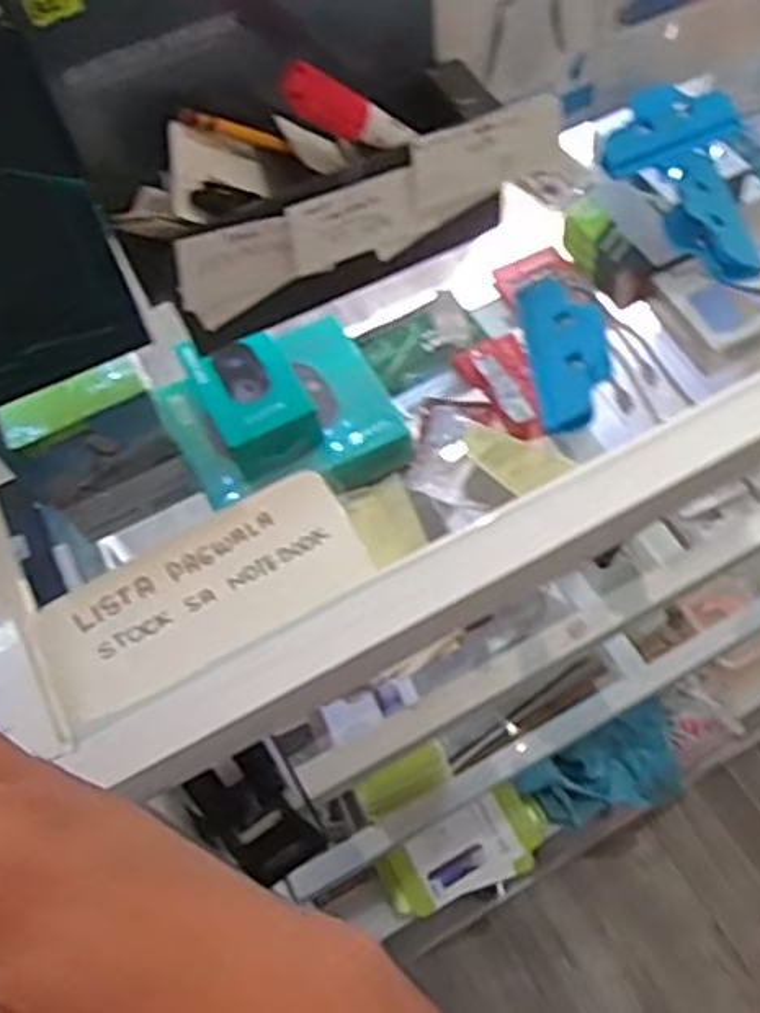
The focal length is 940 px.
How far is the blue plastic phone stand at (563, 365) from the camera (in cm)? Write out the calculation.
Opposite edges: (548, 276), (584, 427)
Actual span ≈ 8.8 cm
Span in the image = √((584 − 548)² + (427 − 276)²) = 155 px
Distance = focal length × actual span / span in the image = 940 × 8.8 / 155 = 53.4 cm
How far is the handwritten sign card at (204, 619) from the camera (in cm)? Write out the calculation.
Opposite edges: (48, 677), (347, 516)
Actual span ≈ 17.6 cm
Span in the image = √((347 − 48)² + (677 − 516)²) = 340 px
Distance = focal length × actual span / span in the image = 940 × 17.6 / 340 = 48.7 cm
